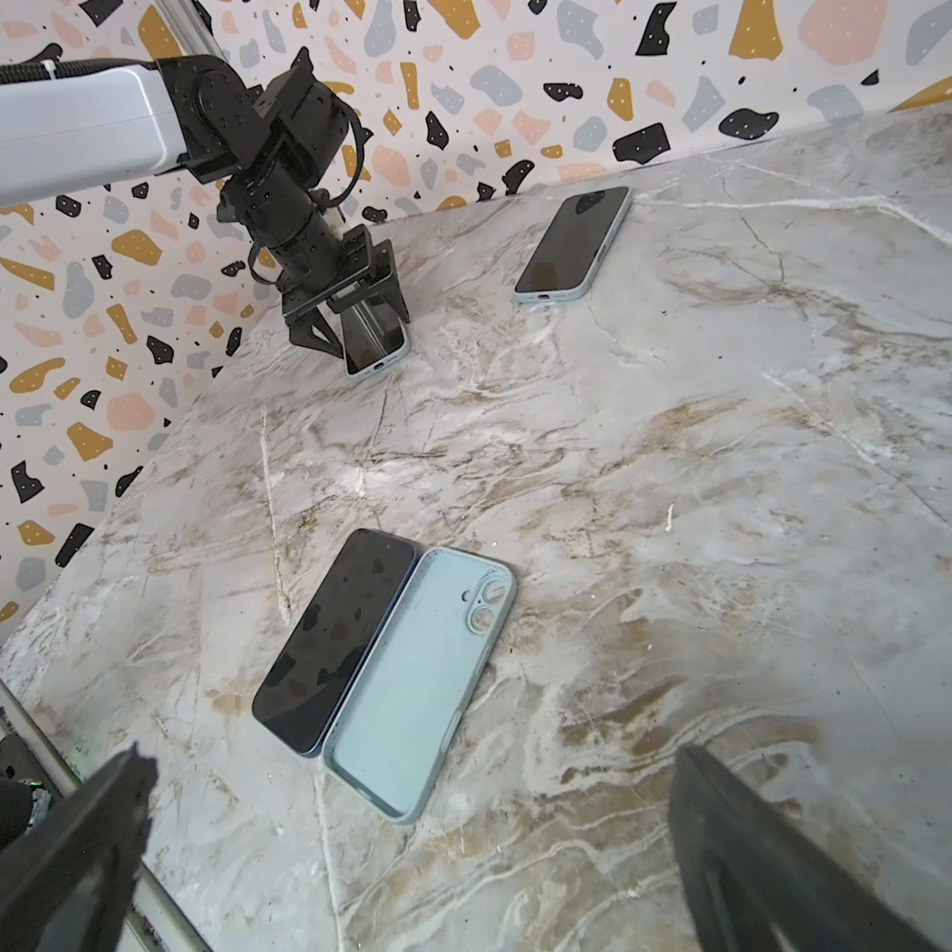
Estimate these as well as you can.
From the camera's view, if a tape measure were pulled out from the bare black phone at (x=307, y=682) to reach the gripper, which way would it extend, left or right?
A. left B. right
Answer: B
If the bare black phone were shoved to the right across the picture, would it head toward the edge or the middle?
A. the edge B. the middle
Answer: B
